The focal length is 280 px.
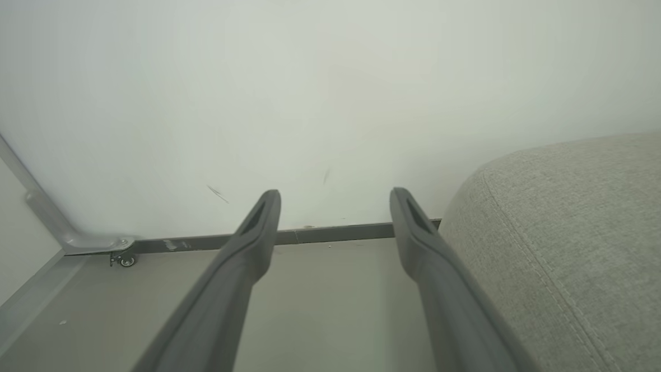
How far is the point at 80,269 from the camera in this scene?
77.3 centimetres

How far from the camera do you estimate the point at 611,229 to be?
0.187m

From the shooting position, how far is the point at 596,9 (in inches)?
16.53

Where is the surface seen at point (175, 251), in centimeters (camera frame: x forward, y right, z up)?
(78.5, -45.4, -19.2)

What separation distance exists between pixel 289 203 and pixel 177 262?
380 millimetres

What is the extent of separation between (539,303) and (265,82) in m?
0.508

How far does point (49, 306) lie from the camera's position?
0.664 m

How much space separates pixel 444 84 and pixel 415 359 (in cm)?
48.3

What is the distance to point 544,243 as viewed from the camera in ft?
0.677

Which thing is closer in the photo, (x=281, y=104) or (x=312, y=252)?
(x=281, y=104)

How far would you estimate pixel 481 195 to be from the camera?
292 millimetres

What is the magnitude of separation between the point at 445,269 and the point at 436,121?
0.516 meters

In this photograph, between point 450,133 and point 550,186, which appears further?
point 450,133

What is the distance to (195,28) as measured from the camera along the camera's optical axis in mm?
488

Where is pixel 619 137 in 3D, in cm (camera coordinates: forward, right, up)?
(29.4, 30.5, 5.1)

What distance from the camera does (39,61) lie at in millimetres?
534

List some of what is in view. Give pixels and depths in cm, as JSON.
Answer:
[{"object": "small caster", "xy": [122, 261], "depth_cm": 74.5}]

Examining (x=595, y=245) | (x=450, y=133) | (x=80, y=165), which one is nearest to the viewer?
(x=595, y=245)
